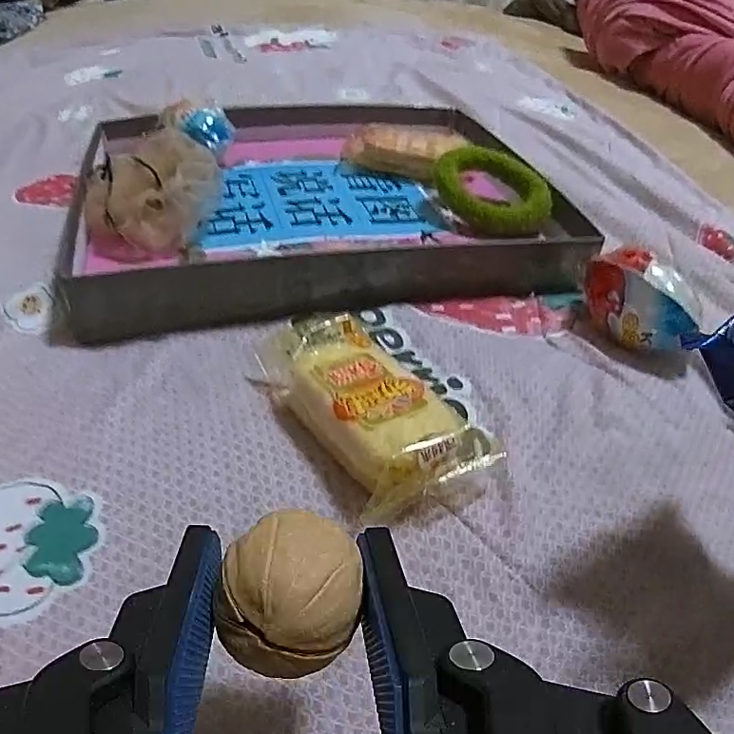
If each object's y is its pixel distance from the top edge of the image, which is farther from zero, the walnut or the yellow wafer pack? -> The walnut.
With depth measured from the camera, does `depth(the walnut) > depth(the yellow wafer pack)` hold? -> No.
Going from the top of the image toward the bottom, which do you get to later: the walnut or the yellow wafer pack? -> The walnut.
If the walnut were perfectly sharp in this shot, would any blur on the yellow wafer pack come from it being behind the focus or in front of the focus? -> Behind the focus.
